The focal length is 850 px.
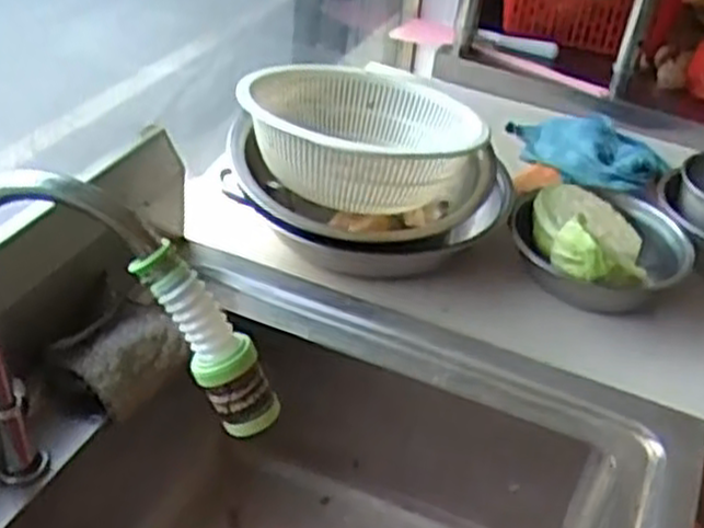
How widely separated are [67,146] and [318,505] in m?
0.44

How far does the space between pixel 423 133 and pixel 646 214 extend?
276mm

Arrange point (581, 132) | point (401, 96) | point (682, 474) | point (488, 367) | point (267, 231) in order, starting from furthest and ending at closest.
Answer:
point (581, 132) → point (401, 96) → point (267, 231) → point (488, 367) → point (682, 474)

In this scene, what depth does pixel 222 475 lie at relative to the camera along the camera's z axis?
0.90 meters

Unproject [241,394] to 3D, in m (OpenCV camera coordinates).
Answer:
(-0.071, 0.084, 0.549)

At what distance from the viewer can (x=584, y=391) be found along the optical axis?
30.80 inches

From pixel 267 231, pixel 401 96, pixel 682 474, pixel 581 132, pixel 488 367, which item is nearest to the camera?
pixel 682 474

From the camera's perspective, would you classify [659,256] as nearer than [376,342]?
No

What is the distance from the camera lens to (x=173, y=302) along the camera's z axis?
0.53m

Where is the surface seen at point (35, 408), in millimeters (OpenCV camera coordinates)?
(-277, 126, 747)

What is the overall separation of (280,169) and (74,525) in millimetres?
407

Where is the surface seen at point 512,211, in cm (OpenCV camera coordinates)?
(17.9, -5.8, 94.9)

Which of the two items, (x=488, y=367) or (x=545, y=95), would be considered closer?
(x=488, y=367)

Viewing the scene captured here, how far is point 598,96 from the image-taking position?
123.8cm

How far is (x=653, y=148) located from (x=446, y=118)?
323 mm

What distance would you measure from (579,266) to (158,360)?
42.3 cm

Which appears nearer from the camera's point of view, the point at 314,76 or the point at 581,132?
the point at 314,76

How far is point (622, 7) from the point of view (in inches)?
51.26

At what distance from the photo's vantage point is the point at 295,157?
86.8 centimetres

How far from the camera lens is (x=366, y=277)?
0.89m

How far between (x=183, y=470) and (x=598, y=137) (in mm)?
691

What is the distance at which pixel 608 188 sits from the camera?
1033 mm

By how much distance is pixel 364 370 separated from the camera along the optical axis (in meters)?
0.80
